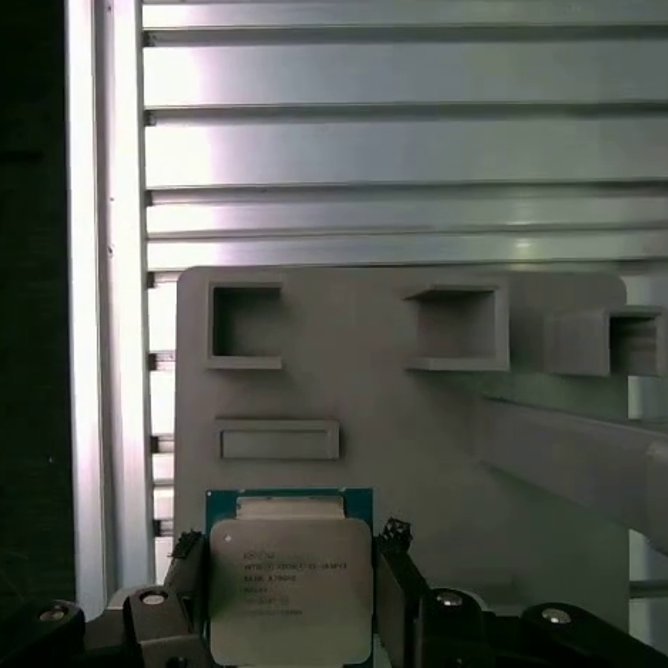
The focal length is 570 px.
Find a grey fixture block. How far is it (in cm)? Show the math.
Position in the image: (606, 341)
Endpoints: (608, 308), (608, 375)
Size in pixels = 375 - 308 = 67 px
Physical size: about 2.8 cm
Distance from the camera = focal length * physical size / size in pixels = 570 * 2.8 / 67 = 23.8 cm
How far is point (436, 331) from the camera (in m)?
0.27
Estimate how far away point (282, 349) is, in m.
0.27
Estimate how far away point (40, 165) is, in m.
1.11
